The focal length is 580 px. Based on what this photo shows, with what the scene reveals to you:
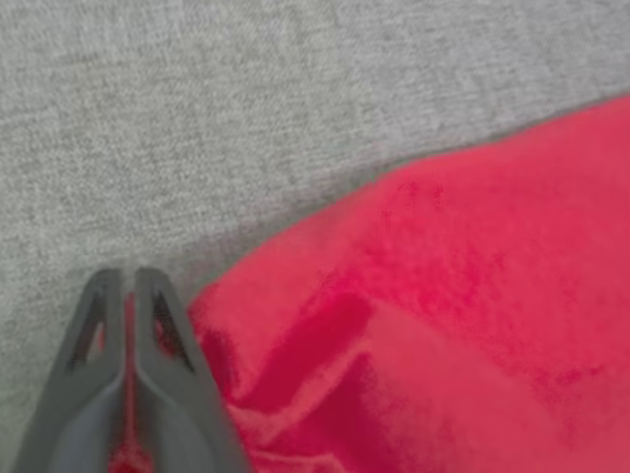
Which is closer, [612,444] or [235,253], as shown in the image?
[235,253]

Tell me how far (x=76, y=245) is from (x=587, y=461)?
4.41 inches

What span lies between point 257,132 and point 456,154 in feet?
0.140

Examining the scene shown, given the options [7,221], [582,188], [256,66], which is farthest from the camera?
[582,188]

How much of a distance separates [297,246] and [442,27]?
0.062 metres

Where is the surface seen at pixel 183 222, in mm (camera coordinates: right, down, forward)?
(-25, -3, 109)

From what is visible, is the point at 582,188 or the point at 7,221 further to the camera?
the point at 582,188

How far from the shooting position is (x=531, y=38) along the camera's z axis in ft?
0.484

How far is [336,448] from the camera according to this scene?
0.110 metres

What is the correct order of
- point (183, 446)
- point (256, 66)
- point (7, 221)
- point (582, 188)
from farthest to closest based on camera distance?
point (582, 188) > point (256, 66) > point (7, 221) > point (183, 446)

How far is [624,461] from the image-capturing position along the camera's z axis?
137 mm

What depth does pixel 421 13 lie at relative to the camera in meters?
0.137

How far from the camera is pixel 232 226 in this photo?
11.3 cm

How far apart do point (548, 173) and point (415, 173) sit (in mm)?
32

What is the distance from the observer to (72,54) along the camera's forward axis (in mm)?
105

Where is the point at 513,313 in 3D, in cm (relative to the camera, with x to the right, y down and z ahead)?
(3.9, 1.6, 13.4)

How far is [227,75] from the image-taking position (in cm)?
11.7

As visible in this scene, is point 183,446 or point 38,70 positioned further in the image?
point 38,70

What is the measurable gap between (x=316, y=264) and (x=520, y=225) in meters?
0.048

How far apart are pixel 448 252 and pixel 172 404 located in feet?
0.250

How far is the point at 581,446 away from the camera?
13.4 centimetres

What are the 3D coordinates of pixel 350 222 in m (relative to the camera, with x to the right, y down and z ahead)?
(0.006, -0.003, 0.119)

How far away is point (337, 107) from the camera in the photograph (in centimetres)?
12.6
